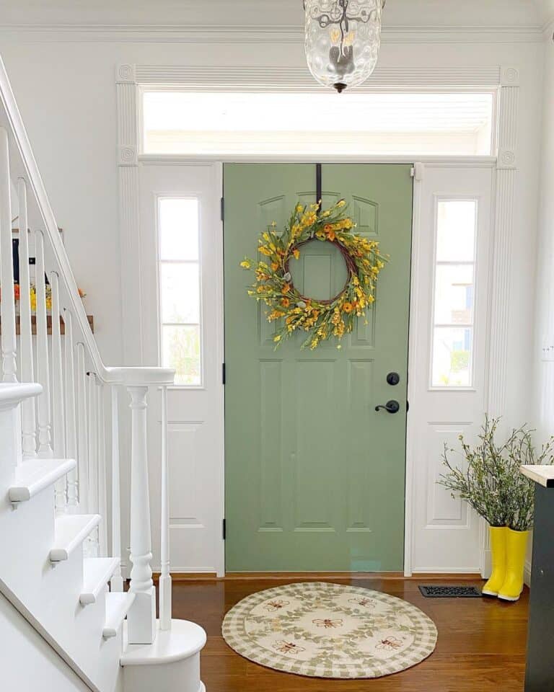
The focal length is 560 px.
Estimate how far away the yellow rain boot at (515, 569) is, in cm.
282.4
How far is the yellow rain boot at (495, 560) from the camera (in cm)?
286.7
